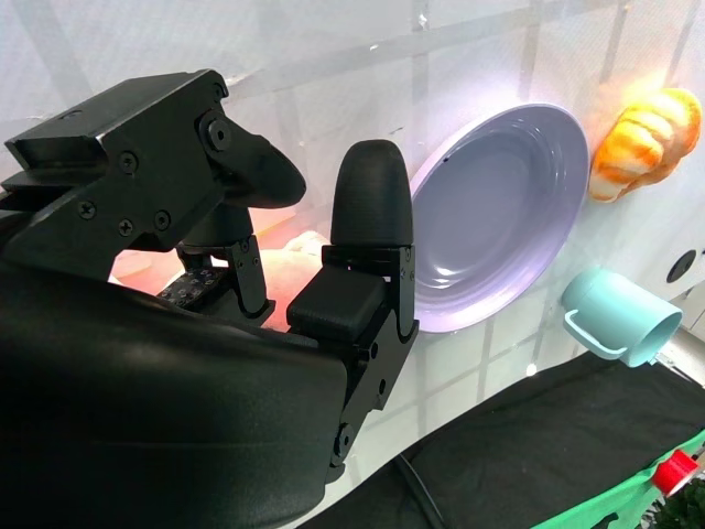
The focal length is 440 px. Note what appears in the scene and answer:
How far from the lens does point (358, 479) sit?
51.5 centimetres

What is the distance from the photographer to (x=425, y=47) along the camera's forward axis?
0.847 feet

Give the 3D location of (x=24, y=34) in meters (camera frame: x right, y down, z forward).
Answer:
(-0.128, -0.090, 0.166)

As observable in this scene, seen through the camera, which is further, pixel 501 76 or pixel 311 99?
pixel 501 76

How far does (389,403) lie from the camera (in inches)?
17.87

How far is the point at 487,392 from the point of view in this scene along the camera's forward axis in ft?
1.842

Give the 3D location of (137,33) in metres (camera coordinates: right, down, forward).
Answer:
(-0.094, -0.100, 0.184)

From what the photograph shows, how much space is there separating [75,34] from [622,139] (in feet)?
1.272

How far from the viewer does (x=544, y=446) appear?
0.858 metres

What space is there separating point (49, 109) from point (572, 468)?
0.967 meters

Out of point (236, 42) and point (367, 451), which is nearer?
point (236, 42)

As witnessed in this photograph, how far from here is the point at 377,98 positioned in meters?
0.260

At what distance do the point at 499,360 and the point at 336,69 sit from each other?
0.409 metres

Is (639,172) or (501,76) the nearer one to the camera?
(501,76)

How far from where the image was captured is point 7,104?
0.572 ft

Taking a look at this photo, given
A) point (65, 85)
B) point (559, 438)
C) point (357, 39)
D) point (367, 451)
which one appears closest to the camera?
point (65, 85)

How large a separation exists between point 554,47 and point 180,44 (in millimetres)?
258

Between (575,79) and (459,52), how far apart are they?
5.03 inches

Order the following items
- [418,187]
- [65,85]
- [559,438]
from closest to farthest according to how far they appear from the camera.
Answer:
[65,85] < [418,187] < [559,438]

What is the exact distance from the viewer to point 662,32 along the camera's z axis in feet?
1.187

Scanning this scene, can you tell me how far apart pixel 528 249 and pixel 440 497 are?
591mm

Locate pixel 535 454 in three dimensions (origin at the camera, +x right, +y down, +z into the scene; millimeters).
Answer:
(354, 367, 847)

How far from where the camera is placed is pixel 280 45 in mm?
216
